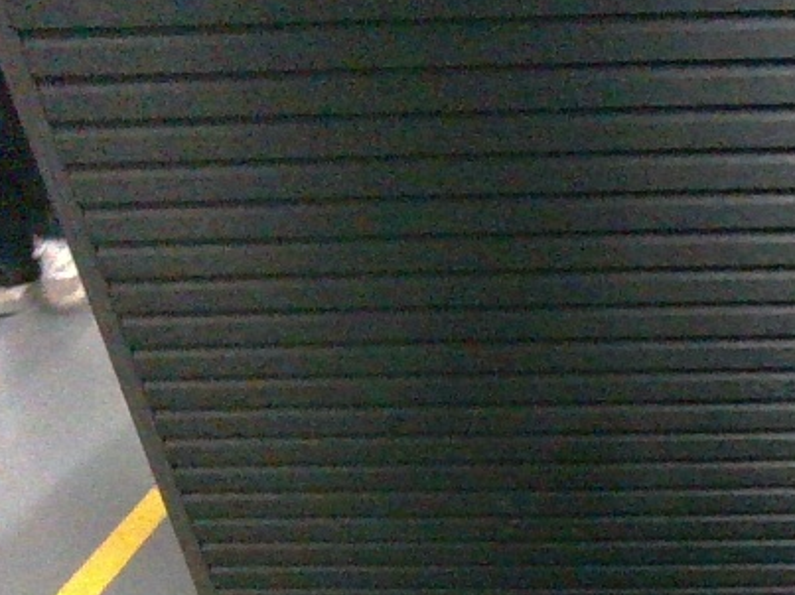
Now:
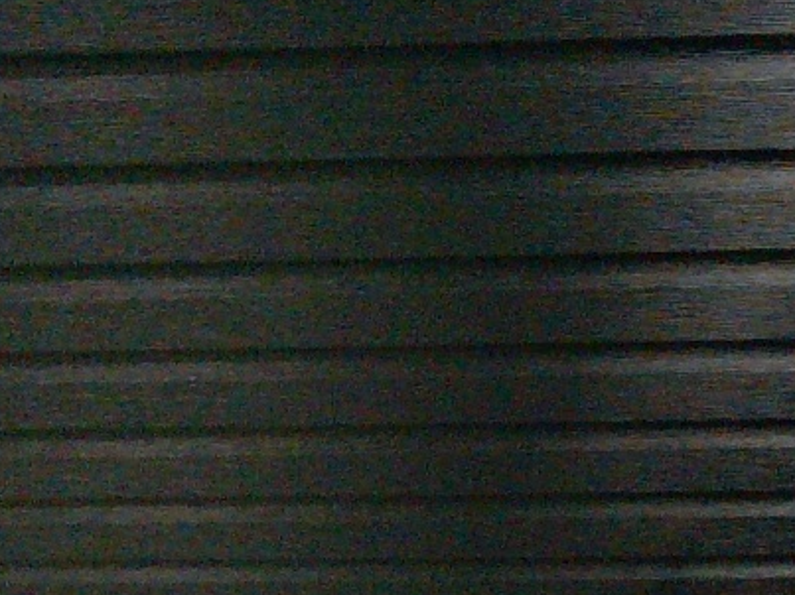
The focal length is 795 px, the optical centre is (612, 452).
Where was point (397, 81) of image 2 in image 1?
[487, 52]
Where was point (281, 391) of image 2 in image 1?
[421, 212]
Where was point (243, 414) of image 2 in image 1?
[400, 226]
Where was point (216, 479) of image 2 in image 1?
[381, 266]
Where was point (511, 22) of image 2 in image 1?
[540, 25]
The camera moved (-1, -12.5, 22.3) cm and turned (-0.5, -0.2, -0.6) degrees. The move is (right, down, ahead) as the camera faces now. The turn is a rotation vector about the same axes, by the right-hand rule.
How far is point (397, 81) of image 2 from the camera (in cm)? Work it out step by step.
In image 1: (487, 52)
Lens distortion: small
Without the rotation = (487, 52) rotated by (0.5, 0.2, 0.6) degrees = (494, 42)
Shift in x = 494 - 397 = 97 px
Pixels from centre = 494 - 612 = -118 px
Depth = (focal length * move right - pixels from centre * move ahead) / shift = (795 * (-1) - (-118) * 22.3) / 97 = (-795 - (-2631.4)) / 97 = 1836.4 / 97 = 18.9 cm
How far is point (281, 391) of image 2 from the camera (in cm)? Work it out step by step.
In image 1: (421, 212)
Lens distortion: small
Without the rotation = (421, 212) rotated by (0.5, 0.2, 0.6) degrees = (426, 203)
Shift in y = 203 - 391 = -188 px
Pixels from centre = 203 - 452 = -249 px
Depth = (focal length * move down - pixels from centre * move ahead) / shift = (795 * (-12.5) - (-249) * 22.3) / (-188) = (-9937.5 - (-5552.7)) / (-188) = -4384.8 / (-188) = 23.3 cm
